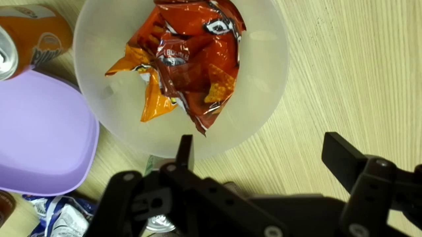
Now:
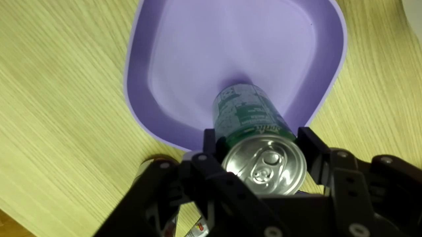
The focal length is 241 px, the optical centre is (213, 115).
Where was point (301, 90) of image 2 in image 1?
[91, 140]
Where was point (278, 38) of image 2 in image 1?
[61, 105]
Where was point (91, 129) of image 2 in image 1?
out of view
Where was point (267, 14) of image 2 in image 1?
[47, 90]
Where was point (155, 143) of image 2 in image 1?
out of view
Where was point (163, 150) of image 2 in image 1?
out of view
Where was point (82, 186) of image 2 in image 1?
out of view
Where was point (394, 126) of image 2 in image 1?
hidden
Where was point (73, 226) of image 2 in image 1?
out of view
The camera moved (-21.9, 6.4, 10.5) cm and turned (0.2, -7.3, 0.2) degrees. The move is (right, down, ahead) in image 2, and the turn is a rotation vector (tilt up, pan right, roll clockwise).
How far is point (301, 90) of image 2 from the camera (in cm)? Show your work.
Match in image 1: (91, 140)
Lens distortion: small
With the camera's turn undone = (91, 140) rotated by (-0.2, 7.3, -0.2) degrees = (127, 140)
Disparity in x = 127 - 301 = -174 px
Pixels from centre = 127 - 213 = -86 px
Depth = (focal length * move right - pixels from centre * move ahead) / disparity = (241 * (-21.9) - (-86) * 10.5) / (-174) = (-5277.9 - (-903)) / (-174) = -4374.9 / (-174) = 25.1 cm
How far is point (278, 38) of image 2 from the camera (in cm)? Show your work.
Match in image 1: (61, 105)
Lens distortion: small
With the camera's turn undone = (61, 105) rotated by (-0.2, 7.3, -0.2) degrees = (101, 107)
Disparity in x = 101 - 278 = -177 px
Pixels from centre = 101 - 213 = -112 px
Depth = (focal length * move right - pixels from centre * move ahead) / disparity = (241 * (-21.9) - (-112) * 10.5) / (-177) = (-5277.9 - (-1176)) / (-177) = -4101.9 / (-177) = 23.2 cm
